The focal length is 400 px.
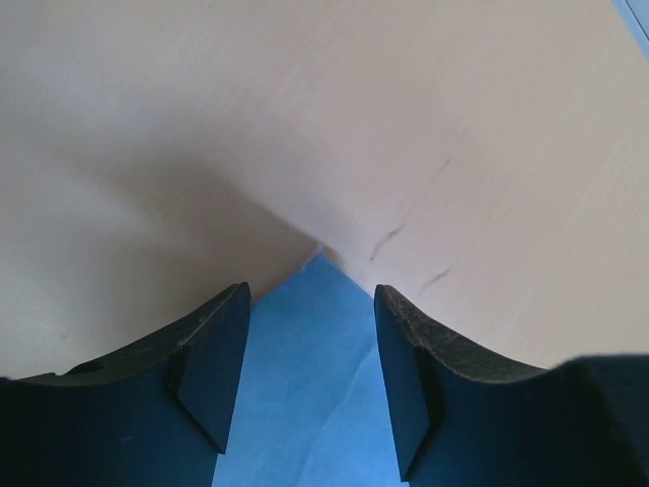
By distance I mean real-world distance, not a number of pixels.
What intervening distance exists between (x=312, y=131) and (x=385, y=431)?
137 mm

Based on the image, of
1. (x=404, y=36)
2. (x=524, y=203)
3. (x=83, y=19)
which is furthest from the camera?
(x=524, y=203)

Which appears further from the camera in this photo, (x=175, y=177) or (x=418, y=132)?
(x=418, y=132)

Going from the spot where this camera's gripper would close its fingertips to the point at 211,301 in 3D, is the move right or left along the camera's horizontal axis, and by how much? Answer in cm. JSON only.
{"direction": "left", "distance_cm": 3.0}

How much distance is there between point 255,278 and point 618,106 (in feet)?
0.671

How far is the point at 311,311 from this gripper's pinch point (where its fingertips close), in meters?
0.016

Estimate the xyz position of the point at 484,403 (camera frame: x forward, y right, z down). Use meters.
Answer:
(0.049, 0.020, 0.019)

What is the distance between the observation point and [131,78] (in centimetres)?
12.8

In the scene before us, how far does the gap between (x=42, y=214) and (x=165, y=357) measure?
3.21 inches

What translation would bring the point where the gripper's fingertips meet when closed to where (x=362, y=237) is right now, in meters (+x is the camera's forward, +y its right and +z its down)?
(0.016, 0.021, -0.021)

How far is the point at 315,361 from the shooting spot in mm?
165

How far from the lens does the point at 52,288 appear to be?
0.130m

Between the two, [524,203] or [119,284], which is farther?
[524,203]

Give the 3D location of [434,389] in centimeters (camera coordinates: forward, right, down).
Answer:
(7.1, 1.9, 2.5)

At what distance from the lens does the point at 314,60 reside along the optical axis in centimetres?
14.7

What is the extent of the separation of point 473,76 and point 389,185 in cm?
6.1

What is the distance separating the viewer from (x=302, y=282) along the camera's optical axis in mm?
159

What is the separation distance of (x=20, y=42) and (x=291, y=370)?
142mm

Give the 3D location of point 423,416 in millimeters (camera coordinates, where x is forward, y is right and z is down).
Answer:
(80, 19, 34)

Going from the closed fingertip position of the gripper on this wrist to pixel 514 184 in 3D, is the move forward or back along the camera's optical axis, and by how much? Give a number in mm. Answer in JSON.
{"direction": "forward", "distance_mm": 39}

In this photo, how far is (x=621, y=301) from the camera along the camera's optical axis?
0.232 meters

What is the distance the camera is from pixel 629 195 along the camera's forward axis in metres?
0.218

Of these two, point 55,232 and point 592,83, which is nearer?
point 55,232

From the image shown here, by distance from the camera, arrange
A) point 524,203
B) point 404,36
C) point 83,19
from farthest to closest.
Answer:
point 524,203 > point 404,36 > point 83,19

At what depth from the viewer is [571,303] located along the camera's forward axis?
217 millimetres

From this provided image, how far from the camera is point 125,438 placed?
0.197 feet

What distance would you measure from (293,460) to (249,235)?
0.097 meters
